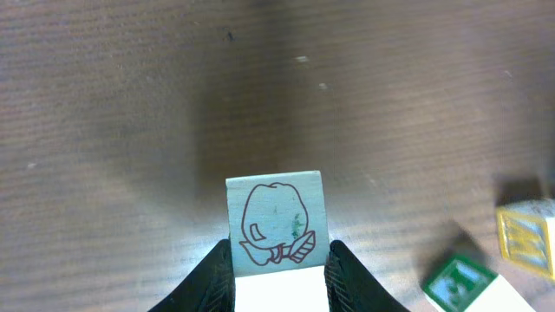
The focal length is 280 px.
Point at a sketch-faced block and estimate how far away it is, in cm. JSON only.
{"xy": [276, 208], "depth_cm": 8.4}
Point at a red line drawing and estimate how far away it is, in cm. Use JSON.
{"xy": [269, 248], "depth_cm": 8.2}
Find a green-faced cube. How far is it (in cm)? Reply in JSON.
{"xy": [465, 287], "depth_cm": 13.5}
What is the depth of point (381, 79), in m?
0.15
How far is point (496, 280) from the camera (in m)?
0.13
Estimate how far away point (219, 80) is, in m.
0.14
